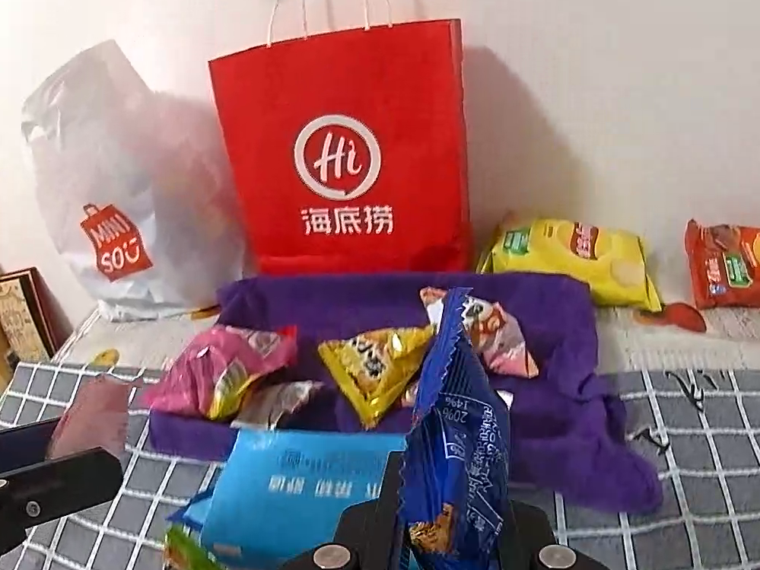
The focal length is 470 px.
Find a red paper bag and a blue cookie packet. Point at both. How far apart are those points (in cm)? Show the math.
Red paper bag: pixel (344, 129), depth ≈ 37.8 cm
Blue cookie packet: pixel (458, 442), depth ≈ 8.3 cm
Difference in the image plane ≈ 22.9 cm
Depth difference = 37.8 - 8.3 = 29.5 cm
Total distance = √(difference in the image plane² + depth difference²) = √(22.9² + 29.5²) = 37.3 cm
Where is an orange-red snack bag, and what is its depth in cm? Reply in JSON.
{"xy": [737, 267], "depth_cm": 44.6}
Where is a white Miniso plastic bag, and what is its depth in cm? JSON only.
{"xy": [137, 199], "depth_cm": 37.8}
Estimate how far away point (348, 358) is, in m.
0.34
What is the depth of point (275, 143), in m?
0.39
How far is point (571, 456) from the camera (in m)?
0.28
